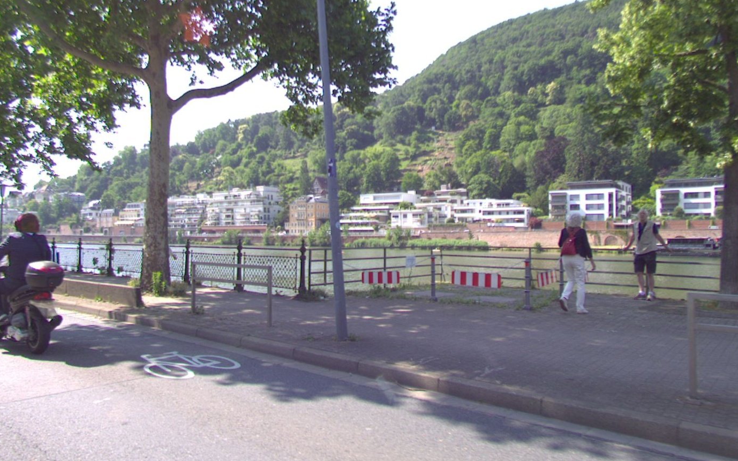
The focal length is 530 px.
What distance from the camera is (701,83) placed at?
10657 mm

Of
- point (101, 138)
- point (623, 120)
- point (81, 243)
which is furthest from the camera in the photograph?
point (101, 138)

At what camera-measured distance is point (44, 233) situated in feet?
21.2

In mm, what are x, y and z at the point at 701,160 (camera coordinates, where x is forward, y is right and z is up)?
(10664, 6404, 1323)

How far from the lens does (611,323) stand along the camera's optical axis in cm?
872

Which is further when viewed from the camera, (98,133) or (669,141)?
(98,133)

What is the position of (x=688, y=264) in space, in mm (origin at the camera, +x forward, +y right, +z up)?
(11380, 6540, -665)

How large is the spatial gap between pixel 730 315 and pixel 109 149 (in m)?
25.4

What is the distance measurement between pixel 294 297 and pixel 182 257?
508cm

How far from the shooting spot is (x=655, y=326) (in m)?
8.49

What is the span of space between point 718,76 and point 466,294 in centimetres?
635

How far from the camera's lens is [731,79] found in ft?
33.8

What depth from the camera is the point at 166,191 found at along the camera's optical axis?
12.3 m

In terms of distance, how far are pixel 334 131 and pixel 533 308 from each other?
487 cm

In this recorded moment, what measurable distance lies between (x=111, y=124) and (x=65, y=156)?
17.5 feet

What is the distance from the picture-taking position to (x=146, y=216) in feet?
39.9

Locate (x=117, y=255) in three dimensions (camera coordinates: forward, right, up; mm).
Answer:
(17783, -8590, -835)

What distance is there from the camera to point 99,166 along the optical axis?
23168 millimetres

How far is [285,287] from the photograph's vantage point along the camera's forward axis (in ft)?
39.2

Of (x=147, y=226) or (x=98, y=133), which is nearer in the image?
(x=147, y=226)

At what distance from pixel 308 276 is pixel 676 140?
8.08m

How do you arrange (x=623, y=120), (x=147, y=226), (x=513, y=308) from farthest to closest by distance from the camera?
(x=147, y=226) → (x=623, y=120) → (x=513, y=308)
